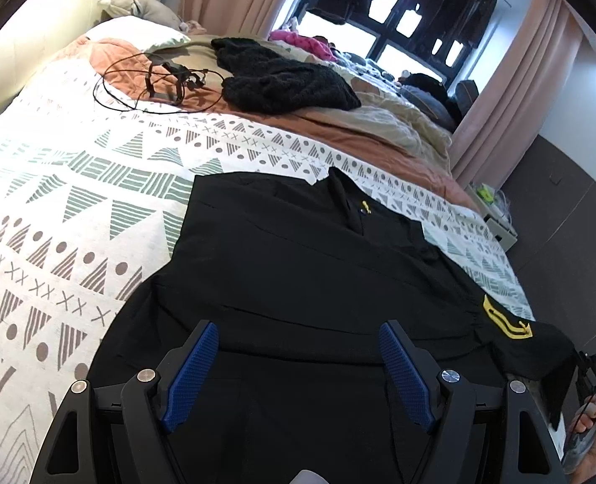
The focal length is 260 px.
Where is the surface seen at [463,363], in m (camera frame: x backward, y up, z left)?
(-0.278, -0.169, -0.236)

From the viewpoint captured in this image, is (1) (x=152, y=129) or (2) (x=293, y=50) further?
(2) (x=293, y=50)

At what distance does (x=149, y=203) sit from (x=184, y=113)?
1.122 ft

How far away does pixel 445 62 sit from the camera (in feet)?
4.119

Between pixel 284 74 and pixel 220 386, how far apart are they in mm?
763

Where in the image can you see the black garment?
(294, 264)

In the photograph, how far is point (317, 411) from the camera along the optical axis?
18.6cm

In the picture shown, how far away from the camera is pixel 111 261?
0.222m

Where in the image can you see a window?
(398, 17)

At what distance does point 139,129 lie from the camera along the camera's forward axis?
0.387 meters

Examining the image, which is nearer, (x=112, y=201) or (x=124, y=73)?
(x=112, y=201)

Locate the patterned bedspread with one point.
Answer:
(65, 197)

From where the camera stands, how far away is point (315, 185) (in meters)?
0.453

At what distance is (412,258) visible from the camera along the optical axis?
40.5cm

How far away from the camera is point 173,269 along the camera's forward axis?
22.3cm

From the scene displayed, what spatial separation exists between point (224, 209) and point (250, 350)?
182mm

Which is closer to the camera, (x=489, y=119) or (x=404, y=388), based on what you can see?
(x=404, y=388)

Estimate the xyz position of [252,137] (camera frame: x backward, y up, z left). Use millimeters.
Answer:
(-518, 227, 97)

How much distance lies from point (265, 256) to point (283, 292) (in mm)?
50

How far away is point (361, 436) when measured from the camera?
0.178 m
